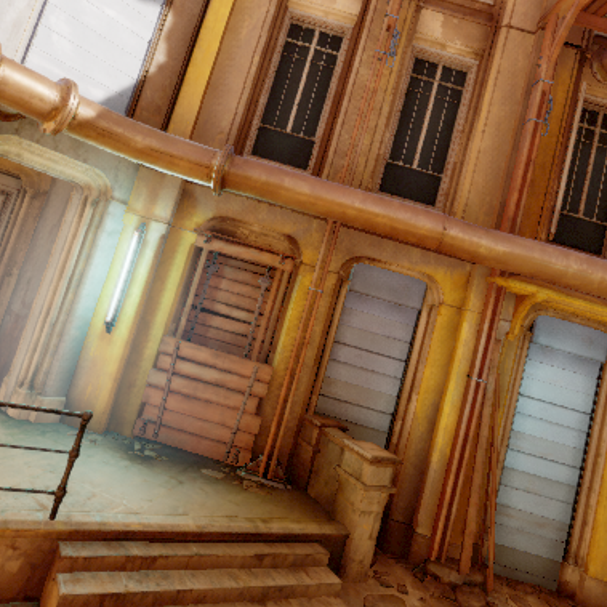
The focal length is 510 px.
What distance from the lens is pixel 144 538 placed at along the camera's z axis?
5473mm

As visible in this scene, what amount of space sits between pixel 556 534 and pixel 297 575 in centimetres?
458

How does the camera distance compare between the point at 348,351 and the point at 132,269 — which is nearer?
the point at 132,269

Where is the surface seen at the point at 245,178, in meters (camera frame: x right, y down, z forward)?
(-0.78, -1.72, 6.74)

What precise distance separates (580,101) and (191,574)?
8.41 metres

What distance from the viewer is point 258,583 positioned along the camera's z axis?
223 inches

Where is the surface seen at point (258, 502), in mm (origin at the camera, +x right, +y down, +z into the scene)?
(-578, 2451, 6966)

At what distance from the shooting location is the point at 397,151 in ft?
27.7

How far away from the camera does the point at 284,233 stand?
792 cm

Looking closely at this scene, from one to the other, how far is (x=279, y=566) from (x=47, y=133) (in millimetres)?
5612

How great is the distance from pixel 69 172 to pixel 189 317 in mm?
2762

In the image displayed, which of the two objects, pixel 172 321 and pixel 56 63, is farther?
pixel 172 321

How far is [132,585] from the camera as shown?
5001mm

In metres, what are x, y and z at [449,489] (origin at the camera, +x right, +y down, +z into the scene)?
(2.02, 2.51, 7.65)

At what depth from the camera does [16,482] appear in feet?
18.3

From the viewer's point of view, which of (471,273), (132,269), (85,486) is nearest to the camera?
(85,486)

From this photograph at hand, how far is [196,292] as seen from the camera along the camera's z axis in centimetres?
795

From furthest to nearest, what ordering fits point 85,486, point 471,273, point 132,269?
point 471,273 → point 132,269 → point 85,486

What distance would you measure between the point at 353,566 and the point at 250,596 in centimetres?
175

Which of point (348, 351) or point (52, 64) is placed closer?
point (52, 64)

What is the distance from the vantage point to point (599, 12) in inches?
301

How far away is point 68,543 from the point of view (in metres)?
5.05

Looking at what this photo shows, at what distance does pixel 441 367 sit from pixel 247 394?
9.67 ft
